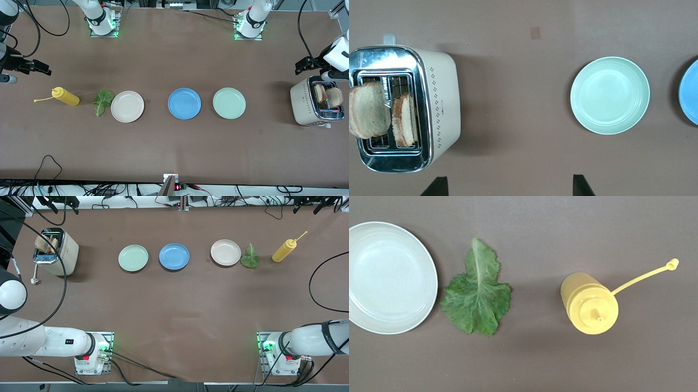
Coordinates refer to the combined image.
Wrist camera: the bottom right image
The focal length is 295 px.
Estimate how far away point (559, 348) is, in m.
0.553
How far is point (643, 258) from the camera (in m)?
0.511
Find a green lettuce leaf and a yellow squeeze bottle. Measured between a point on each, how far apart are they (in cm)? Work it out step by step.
Green lettuce leaf: pixel (476, 292), depth ≈ 51.6 cm
Yellow squeeze bottle: pixel (589, 303), depth ≈ 35.9 cm
Difference across the image ≈ 16.9 cm
Depth difference = 51.6 − 35.9 = 15.7 cm
Distance = √(difference across the image² + depth difference²) = √(16.9² + 15.7²) = 23.1 cm
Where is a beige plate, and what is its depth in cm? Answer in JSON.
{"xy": [382, 278], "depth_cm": 52.9}
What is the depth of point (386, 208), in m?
0.508
